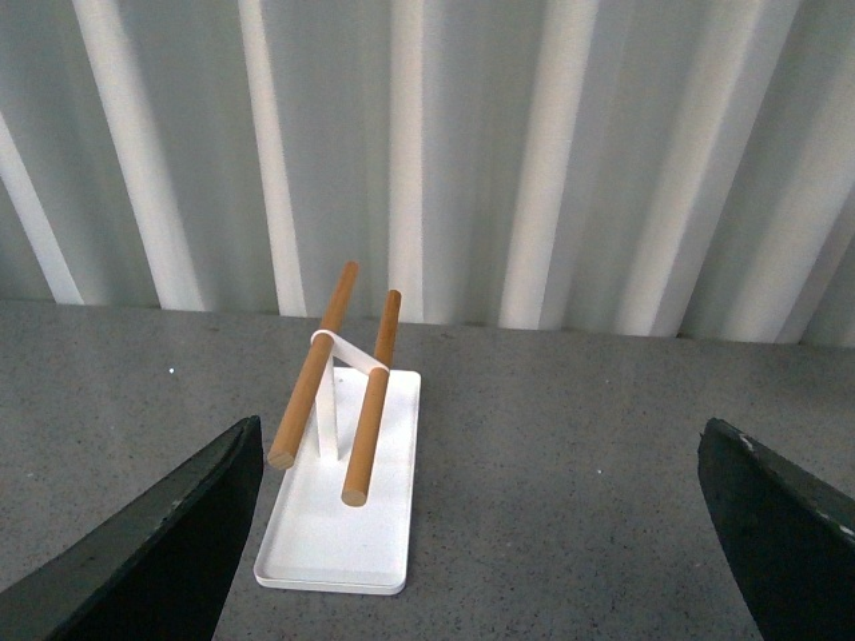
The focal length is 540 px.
Q: By how much should the gripper move forward to bring its tips level with the white tray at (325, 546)?
1) 189 mm
2) 383 mm
A: 1
Q: State the lateral offset of the white tray with respect to the gripper tips.
1) right: 86 mm
2) left: 86 mm
A: 2
